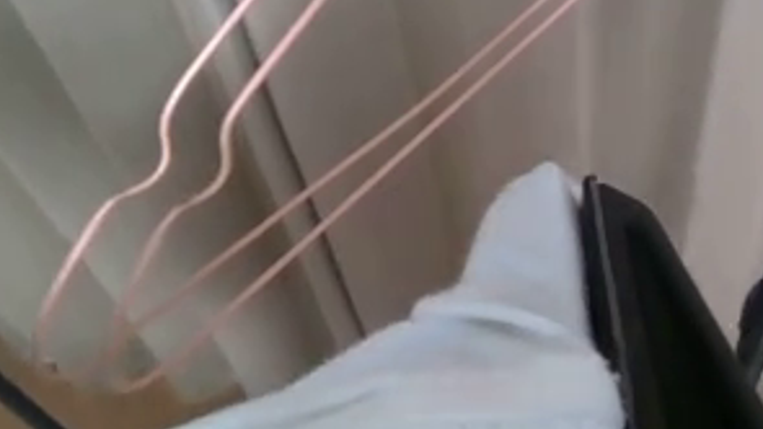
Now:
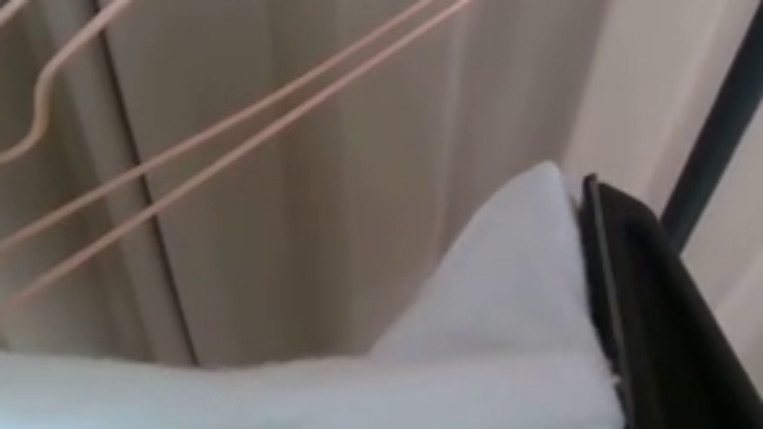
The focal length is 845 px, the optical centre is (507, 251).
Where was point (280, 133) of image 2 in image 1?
[429, 141]
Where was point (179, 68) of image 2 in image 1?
[332, 96]
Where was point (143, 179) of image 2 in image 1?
[310, 202]
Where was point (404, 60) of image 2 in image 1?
[535, 57]
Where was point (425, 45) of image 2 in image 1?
[552, 40]
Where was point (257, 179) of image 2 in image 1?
[413, 187]
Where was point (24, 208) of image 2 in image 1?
[216, 238]
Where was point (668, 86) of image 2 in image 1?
out of view
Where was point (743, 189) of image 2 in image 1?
out of view
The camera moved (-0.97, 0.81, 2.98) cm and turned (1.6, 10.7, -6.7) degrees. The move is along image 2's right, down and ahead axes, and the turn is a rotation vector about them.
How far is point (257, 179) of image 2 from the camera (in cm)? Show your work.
Match in image 1: (413, 187)
Lens distortion: small
With the camera's turn undone = (413, 187) rotated by (-1.6, -10.7, 6.7) degrees = (256, 188)
Parallax in y = 188 - 179 = 9 px, too small to triangulate
Depth by eye ≈ 87.7 cm
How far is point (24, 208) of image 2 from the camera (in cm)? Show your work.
Match in image 1: (216, 238)
Lens distortion: small
With the camera's turn undone = (216, 238) rotated by (-1.6, -10.7, 6.7) degrees = (28, 215)
Parallax in y = 215 - 208 = 7 px, too small to triangulate
Depth by eye ≈ 91.4 cm
